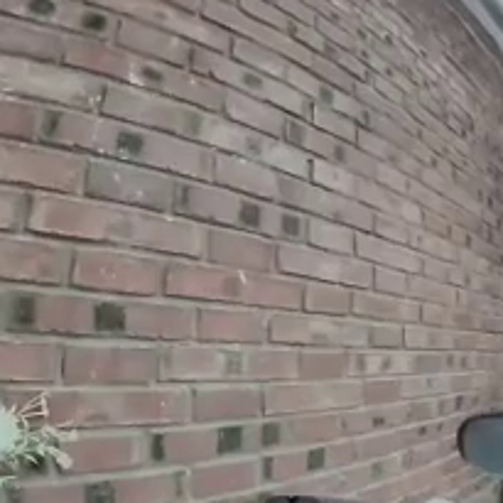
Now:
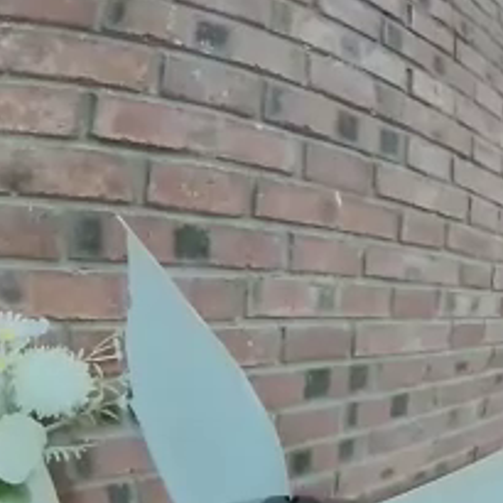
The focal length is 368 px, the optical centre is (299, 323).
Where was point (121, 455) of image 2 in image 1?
[47, 501]
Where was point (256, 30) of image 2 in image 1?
[168, 137]
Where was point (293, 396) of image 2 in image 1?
[206, 451]
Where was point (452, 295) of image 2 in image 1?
[362, 356]
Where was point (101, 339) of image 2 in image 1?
[31, 398]
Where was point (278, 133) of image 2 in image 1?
[186, 224]
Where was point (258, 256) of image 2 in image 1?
[169, 328]
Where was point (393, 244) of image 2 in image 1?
[298, 313]
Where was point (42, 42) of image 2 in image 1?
out of view
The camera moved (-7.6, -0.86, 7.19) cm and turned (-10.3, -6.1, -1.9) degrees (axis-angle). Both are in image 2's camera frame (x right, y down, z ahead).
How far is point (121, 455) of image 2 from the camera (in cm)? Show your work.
In image 1: (47, 501)
Lens distortion: too large to triangulate
Estimated depth: about 37.2 cm
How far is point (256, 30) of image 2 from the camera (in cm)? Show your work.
In image 1: (168, 137)
Lens distortion: too large to triangulate
Estimated depth: about 36.8 cm
